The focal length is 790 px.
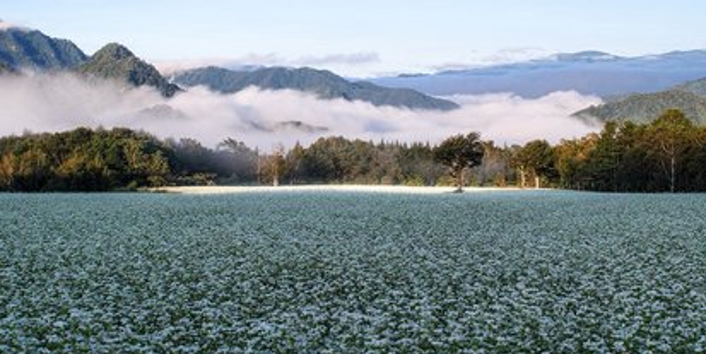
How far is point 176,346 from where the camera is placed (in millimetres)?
13524

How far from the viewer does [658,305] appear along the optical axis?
16.9 metres

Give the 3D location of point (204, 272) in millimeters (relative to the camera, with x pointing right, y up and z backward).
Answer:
(-4063, -2615, -21672)

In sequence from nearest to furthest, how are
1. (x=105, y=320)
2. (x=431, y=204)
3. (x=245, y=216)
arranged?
(x=105, y=320) → (x=245, y=216) → (x=431, y=204)

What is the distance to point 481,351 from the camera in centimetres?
1312

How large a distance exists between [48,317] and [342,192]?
58719 mm

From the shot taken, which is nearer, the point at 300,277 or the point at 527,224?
the point at 300,277

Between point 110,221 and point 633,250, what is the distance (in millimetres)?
24596

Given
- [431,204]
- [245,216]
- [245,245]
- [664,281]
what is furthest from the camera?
[431,204]

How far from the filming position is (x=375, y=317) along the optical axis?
623 inches

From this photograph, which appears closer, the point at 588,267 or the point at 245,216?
the point at 588,267

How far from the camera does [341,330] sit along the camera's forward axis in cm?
1476

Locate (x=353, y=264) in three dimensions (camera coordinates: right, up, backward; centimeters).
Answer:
(0, -255, -2320)

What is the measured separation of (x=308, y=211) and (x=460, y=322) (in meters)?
30.7

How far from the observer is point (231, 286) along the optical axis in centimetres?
1954

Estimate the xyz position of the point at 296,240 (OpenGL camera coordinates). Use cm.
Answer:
(-211, -236, -2962)

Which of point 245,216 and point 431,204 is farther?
point 431,204

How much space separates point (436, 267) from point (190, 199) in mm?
44122

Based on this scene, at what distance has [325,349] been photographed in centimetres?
1322

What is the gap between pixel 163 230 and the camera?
34.5 m

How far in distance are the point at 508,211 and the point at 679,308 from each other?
29749 millimetres

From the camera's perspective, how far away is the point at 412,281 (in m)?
20.3

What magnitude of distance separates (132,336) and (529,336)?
23.3 ft
